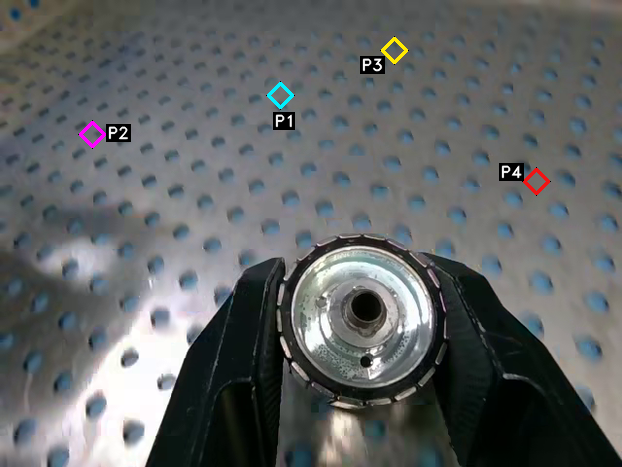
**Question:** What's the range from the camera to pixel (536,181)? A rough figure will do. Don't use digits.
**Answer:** fourteen centimetres

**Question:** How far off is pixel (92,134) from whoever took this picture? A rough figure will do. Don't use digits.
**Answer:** eighteen centimetres

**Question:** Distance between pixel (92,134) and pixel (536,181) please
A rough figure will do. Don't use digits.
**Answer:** twenty centimetres

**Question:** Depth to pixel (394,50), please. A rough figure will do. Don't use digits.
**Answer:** nineteen centimetres

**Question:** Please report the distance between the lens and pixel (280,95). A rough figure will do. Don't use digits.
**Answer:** eighteen centimetres

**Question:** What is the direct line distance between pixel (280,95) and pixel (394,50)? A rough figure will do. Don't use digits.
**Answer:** six centimetres

